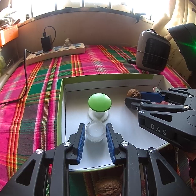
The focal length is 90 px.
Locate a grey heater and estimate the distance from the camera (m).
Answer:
[153, 51], 0.217 m

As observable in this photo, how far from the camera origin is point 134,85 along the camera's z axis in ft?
0.67

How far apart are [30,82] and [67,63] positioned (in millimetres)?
128

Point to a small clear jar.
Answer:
[95, 133]

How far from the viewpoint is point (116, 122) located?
0.14 metres

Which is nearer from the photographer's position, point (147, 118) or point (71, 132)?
point (147, 118)

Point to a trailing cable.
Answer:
(26, 75)

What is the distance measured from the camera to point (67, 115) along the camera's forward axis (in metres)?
0.15

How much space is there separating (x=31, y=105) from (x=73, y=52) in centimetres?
25.5

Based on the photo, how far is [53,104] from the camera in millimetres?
161

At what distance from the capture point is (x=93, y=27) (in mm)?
384

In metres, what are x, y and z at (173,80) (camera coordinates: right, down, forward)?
(0.285, -0.069, 0.264)

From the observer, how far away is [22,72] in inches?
9.69

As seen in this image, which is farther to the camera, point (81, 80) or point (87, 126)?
point (81, 80)

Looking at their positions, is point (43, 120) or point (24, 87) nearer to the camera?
point (43, 120)

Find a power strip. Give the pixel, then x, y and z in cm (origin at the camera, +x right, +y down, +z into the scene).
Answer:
[56, 52], at (-15.7, -17.4, 29.9)

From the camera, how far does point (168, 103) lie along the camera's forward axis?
0.17 m

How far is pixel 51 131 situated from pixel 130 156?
119mm

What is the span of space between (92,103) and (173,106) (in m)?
0.10

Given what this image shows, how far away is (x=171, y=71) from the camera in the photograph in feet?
1.06

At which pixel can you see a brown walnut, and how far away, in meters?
(133, 93), 0.157 meters

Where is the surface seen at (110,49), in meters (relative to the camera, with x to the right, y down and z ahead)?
(0.059, -0.218, 0.381)
